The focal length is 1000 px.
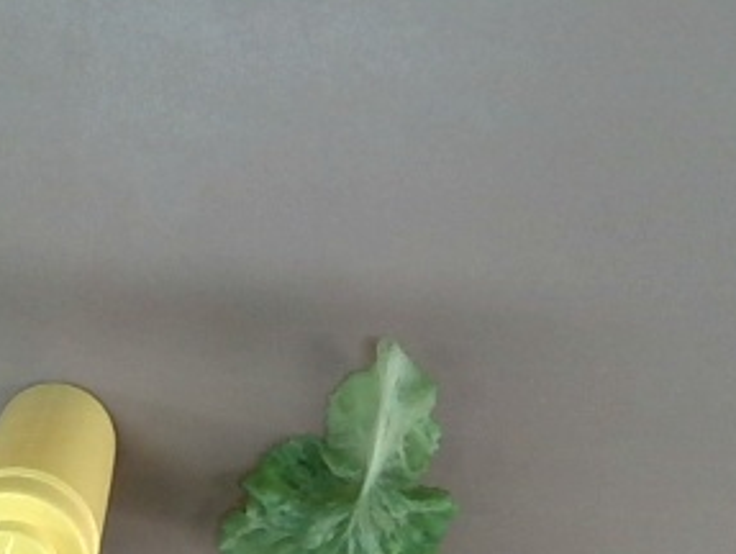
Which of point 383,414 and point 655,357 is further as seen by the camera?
point 655,357

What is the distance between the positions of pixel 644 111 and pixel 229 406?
259 mm

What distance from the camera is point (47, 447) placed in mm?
411

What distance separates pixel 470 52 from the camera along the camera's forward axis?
20.37 inches

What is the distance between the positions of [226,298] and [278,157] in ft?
0.250

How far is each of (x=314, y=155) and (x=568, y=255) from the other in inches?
5.61

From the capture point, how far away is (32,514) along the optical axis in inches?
13.88

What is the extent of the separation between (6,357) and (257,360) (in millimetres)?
133

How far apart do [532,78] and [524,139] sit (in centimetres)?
3.0

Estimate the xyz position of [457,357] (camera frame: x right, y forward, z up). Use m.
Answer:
(0.046, 0.539, -0.044)

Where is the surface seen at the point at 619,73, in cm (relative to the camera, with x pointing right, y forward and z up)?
(12.2, 53.0, 9.9)

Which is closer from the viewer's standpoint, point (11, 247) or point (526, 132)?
point (11, 247)

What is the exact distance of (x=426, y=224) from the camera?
526mm

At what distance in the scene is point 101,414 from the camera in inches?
19.78

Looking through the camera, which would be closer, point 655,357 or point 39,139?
point 39,139

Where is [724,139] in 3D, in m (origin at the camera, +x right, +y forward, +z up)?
(0.178, 0.543, 0.067)

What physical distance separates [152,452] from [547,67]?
28.2 centimetres

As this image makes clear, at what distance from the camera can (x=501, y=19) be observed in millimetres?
518

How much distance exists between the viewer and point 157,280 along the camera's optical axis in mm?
509

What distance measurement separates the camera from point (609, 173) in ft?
1.762

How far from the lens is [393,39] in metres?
0.511
